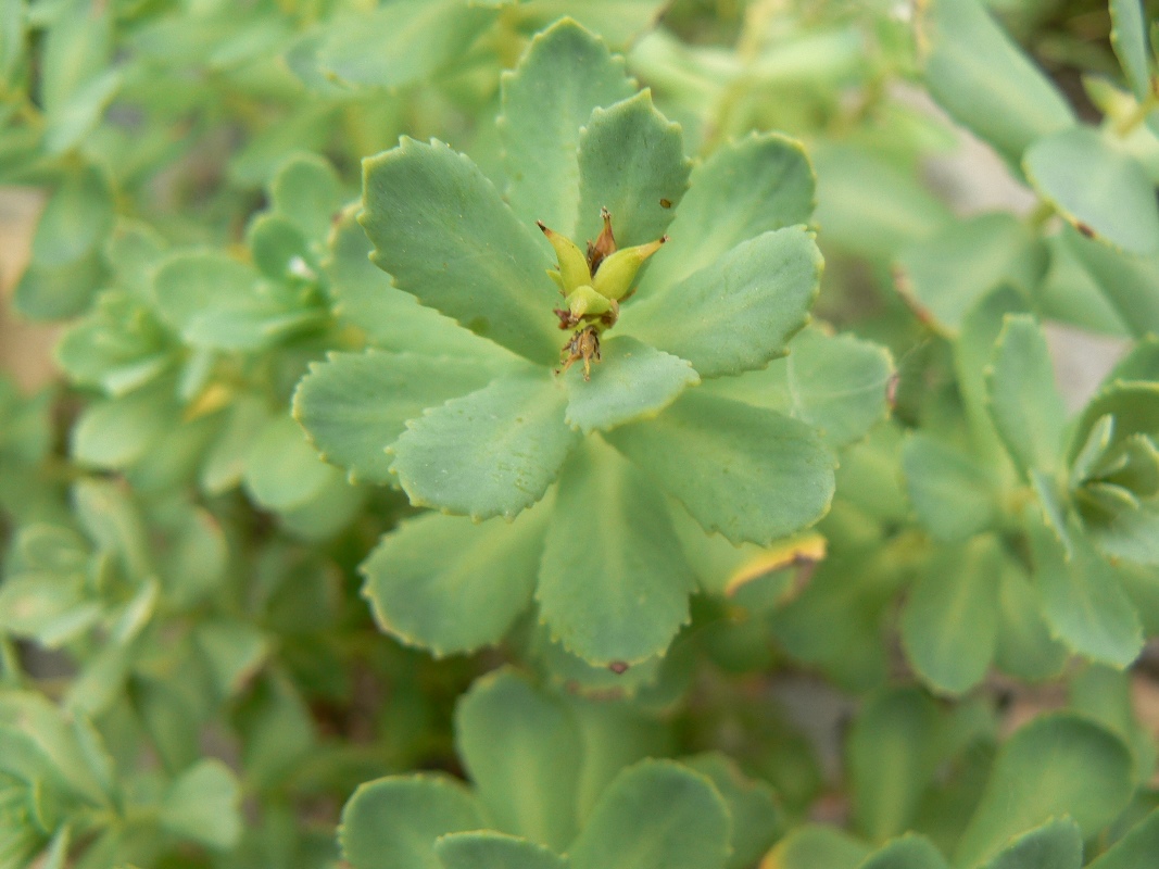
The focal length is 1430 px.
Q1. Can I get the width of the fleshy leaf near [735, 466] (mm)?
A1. 14

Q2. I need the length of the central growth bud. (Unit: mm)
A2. 17

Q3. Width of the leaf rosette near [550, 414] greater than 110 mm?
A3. no

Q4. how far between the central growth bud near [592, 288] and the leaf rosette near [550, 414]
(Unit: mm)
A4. 14

